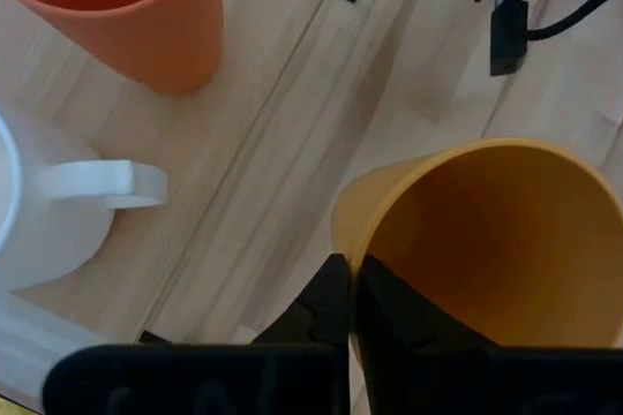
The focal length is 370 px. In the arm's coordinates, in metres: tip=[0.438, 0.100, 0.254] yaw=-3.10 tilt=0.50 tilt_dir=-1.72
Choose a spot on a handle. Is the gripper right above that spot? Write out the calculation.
Handle: at (126, 182)
Spot straight below the gripper: (307, 269)
Error right in the picture ≈ -0.079 m
Error up in the picture ≈ 0.033 m
Picture right, in the arm's axes = (cos(yaw), sin(yaw)) = (cos(-3.10), sin(-3.10)) = (-0.999, -0.042)
Picture up, in the arm's axes = (-sin(yaw), cos(yaw)) = (0.042, -0.999)
Move = error right × picture right + error up × picture up = -0.079 × (-0.999, -0.042) + 0.033 × (0.042, -0.999) = (0.080, -0.030) m
New position = tip + move = (0.438, 0.100) + (0.080, -0.030) = (0.518, 0.070) m
Length of the move = √(0.080² + (-0.030)²) = 0.085 m
Lined up (within 0.02 m)? 0.085 ≥ 0.02, so no
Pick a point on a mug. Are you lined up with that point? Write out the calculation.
Mug: at (38, 195)
Spot straight below the gripper: (307, 269)
Error right in the picture ≈ -0.106 m
Error up in the picture ≈ 0.028 m
Picture right, in the arm's axes = (cos(yaw), sin(yaw)) = (cos(-3.10), sin(-3.10)) = (-0.999, -0.042)
Picture up, in the arm's axes = (-sin(yaw), cos(yaw)) = (0.042, -0.999)
Move = error right × picture right + error up × picture up = -0.106 × (-0.999, -0.042) + 0.028 × (0.042, -0.999) = (0.107, -0.024) m
New position = tip + move = (0.438, 0.100) + (0.107, -0.024) = (0.545, 0.076) m
Length of the move = √(0.107² + (-0.024)²) = 0.110 m
Lined up (within 0.02 m)? 0.110 ≥ 0.02, so no
